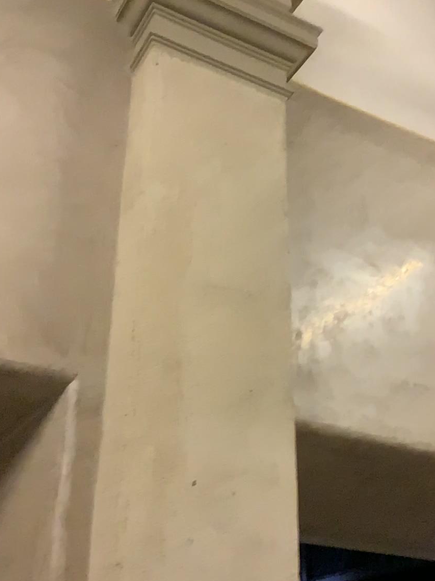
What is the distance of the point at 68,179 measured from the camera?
2.66 metres

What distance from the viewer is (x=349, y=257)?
3148 mm

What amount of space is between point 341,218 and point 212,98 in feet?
2.36

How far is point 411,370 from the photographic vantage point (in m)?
3.05

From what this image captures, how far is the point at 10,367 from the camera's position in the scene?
2.30 metres

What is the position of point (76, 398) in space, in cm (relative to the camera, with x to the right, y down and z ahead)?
(-40, 31, 237)

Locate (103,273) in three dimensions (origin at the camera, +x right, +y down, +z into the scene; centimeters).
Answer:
(-35, -5, 259)

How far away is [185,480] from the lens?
222 cm

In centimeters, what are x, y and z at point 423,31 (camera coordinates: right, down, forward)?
(104, -130, 414)

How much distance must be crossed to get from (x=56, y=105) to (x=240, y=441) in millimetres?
1263

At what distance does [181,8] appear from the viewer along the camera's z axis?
116 inches

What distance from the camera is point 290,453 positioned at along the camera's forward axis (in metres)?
2.45

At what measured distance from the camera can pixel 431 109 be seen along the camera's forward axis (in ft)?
12.6

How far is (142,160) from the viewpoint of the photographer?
2603 mm

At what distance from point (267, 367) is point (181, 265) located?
40cm

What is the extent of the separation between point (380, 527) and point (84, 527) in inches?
59.3
